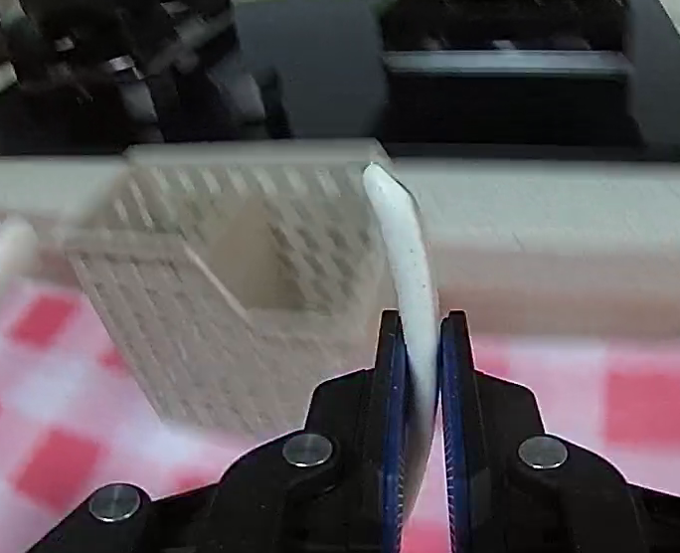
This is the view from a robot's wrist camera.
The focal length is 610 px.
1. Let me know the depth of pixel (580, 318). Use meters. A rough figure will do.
0.35 m.
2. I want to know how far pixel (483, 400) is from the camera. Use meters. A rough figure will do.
The camera is 0.10 m from pixel (483, 400).
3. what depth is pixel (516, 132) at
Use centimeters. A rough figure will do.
Its depth is about 38 cm.
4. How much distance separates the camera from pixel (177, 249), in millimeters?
That's 255 mm.
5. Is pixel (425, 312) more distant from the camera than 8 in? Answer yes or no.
no
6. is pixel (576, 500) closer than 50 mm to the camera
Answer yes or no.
no
